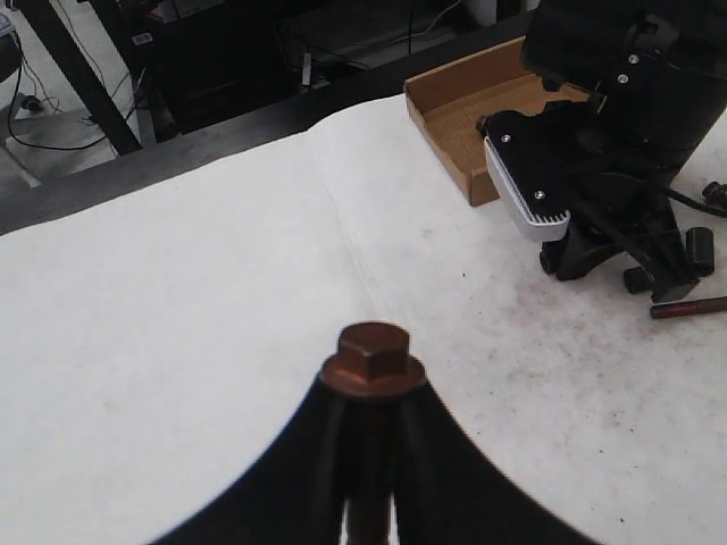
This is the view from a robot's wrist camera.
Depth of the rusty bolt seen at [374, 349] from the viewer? approx. 10.2 cm
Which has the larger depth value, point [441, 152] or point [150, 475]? point [441, 152]
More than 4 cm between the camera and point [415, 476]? yes
